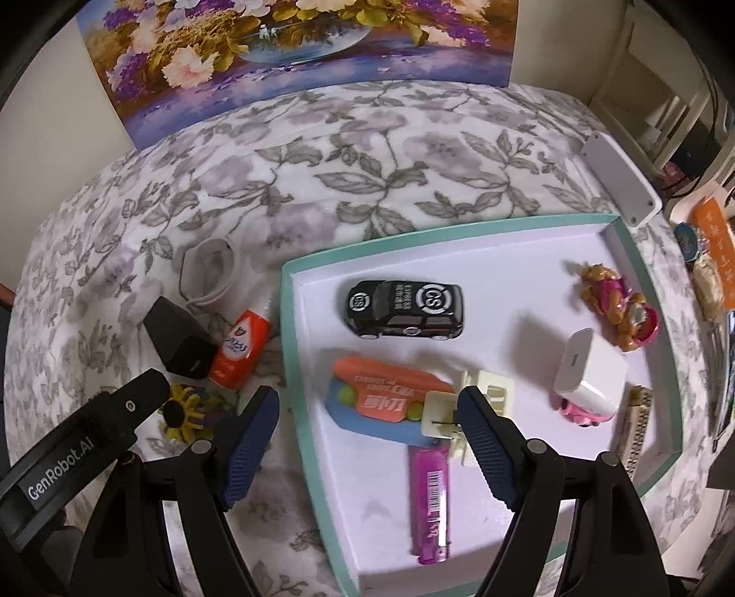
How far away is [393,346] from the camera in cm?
17.4

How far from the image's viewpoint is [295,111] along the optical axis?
0.262 meters

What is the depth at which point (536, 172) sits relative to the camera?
21.7 centimetres

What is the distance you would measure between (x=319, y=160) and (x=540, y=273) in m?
0.213

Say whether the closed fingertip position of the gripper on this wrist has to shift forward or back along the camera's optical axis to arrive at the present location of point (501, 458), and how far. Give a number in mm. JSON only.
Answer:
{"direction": "back", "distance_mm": 59}

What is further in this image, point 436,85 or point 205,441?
point 436,85

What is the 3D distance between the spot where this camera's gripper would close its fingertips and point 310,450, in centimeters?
4.9

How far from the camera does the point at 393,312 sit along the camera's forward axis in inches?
6.02

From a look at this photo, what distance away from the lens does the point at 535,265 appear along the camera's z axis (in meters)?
0.185

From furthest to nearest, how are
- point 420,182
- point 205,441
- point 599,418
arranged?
point 420,182 → point 599,418 → point 205,441

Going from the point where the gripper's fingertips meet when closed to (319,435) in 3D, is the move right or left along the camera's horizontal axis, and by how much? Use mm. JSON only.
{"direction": "left", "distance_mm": 29}

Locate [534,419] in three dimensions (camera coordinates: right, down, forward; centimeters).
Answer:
(11.1, 6.9, 15.3)

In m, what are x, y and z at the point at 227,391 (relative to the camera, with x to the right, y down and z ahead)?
(-0.096, 0.052, 0.173)

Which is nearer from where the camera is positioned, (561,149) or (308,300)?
(308,300)

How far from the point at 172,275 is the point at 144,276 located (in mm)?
43

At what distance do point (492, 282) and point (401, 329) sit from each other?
0.078 meters

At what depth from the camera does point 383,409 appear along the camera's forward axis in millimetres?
143

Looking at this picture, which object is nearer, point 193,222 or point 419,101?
point 193,222

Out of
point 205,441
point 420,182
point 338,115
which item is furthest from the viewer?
point 338,115

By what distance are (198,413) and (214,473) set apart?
91 millimetres

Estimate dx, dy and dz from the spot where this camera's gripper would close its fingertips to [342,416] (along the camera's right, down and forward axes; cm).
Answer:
(-1.4, 1.8, 1.6)

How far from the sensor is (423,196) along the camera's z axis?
0.209m

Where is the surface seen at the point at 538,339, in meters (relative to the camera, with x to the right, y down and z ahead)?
(0.119, 0.016, 0.169)

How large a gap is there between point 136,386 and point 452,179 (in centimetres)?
26.5

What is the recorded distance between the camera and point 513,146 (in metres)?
0.226

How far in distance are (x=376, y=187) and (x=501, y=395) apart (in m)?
0.181

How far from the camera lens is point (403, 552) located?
13.2 centimetres
